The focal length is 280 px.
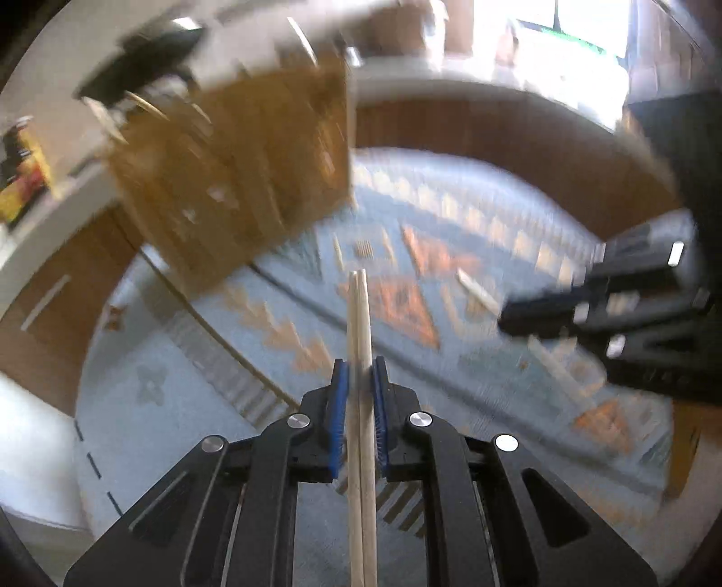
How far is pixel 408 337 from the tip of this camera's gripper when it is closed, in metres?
0.06

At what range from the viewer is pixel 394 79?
0.35 m

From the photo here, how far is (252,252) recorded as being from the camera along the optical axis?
0.707 feet

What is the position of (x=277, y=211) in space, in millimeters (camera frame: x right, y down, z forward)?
(-66, -70, 206)

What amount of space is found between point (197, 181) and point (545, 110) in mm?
924

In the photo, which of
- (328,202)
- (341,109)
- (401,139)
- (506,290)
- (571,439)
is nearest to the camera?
(571,439)

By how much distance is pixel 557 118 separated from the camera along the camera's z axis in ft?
1.78

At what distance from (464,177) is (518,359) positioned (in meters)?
0.23

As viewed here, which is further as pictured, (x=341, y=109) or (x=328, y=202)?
(x=328, y=202)

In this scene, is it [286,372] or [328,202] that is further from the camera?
[328,202]

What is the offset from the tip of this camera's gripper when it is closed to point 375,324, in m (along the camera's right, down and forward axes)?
(0.010, -0.018, 0.055)

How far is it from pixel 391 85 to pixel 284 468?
1.633 feet

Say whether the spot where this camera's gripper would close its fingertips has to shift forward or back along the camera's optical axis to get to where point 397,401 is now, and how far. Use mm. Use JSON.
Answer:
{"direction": "back", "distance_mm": 40}

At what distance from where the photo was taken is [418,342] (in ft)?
0.58

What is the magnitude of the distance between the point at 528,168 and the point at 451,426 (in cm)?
97.6

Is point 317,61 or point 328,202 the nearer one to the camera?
point 317,61

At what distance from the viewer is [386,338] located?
0.588 ft

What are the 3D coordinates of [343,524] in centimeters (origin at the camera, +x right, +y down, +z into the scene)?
(-0.9, 12.1, 11.3)

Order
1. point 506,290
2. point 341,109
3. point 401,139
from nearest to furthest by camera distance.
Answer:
point 341,109
point 506,290
point 401,139

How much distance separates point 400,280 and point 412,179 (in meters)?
0.15

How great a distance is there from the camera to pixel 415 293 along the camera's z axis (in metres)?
0.20

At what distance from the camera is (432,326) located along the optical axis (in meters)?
0.18

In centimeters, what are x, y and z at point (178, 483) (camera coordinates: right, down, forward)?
(-4.5, 4.6, 4.7)

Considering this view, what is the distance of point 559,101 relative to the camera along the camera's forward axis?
494mm

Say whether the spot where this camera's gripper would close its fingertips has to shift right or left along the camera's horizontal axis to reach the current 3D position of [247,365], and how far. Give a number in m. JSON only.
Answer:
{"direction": "left", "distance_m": 0.074}

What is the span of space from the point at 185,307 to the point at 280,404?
0.387 ft

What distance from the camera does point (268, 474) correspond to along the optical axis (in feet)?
0.18
